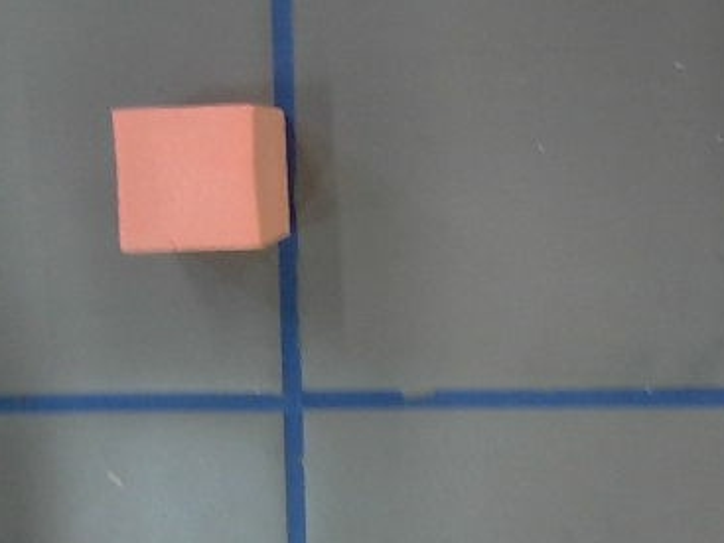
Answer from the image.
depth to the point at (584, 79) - 41.5 centimetres.
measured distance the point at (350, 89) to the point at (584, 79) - 10.8 centimetres.
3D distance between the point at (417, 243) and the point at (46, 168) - 18.2 centimetres.
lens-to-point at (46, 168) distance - 44.9 centimetres.
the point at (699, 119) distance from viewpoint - 41.2 centimetres.
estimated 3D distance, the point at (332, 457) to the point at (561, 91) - 20.7 centimetres.
